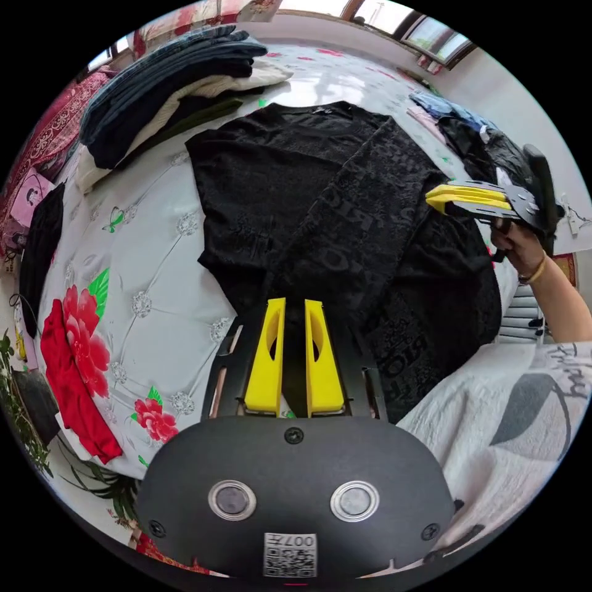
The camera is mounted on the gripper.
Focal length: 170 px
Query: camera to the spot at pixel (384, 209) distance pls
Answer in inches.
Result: Approx. 8.9 in.
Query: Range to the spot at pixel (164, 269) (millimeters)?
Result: Approx. 182 mm.
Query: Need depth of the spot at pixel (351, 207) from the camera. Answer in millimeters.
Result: Approx. 215 mm.
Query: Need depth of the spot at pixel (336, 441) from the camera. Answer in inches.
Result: Approx. 1.7 in.
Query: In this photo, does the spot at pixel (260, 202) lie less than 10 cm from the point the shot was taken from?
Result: No.
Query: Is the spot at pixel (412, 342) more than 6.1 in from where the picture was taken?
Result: Yes.
